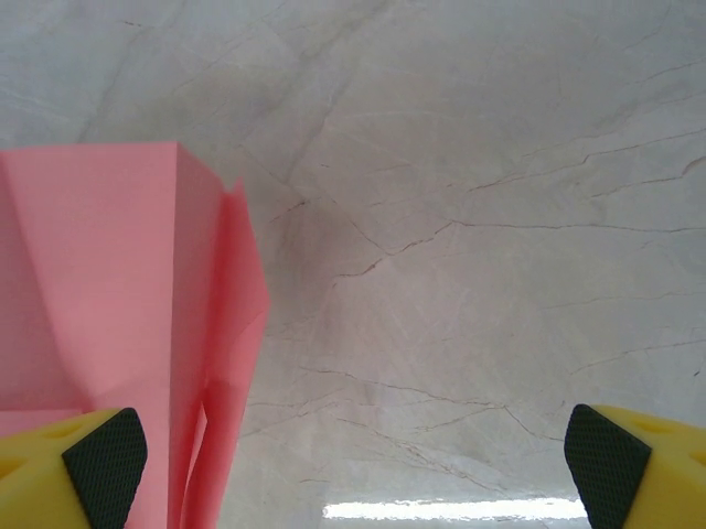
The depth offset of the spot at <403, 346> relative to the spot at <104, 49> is -10.3 centimeters.
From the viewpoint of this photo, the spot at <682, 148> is 16.8 centimeters away.
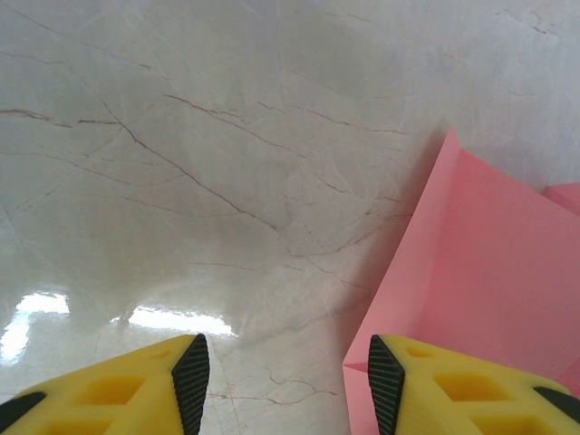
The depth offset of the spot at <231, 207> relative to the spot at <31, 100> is 2.7 centimeters.
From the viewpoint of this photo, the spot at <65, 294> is 10.4 centimeters away.
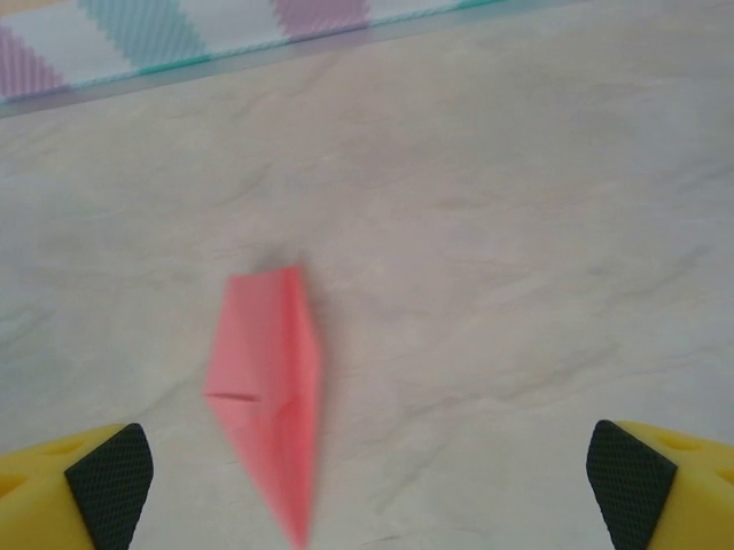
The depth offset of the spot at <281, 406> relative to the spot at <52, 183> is -12.1 centimeters.
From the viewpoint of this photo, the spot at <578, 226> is 34.0 centimeters away.
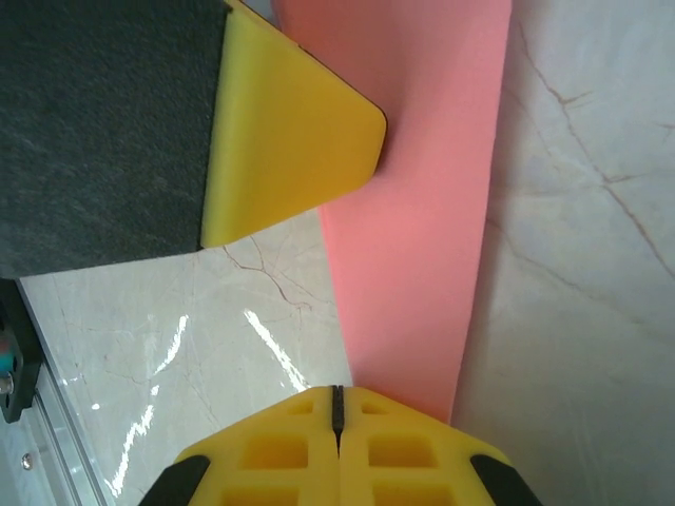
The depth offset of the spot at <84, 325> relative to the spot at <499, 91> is 12.6 centimeters.
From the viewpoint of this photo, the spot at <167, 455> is 15.6 centimeters away.
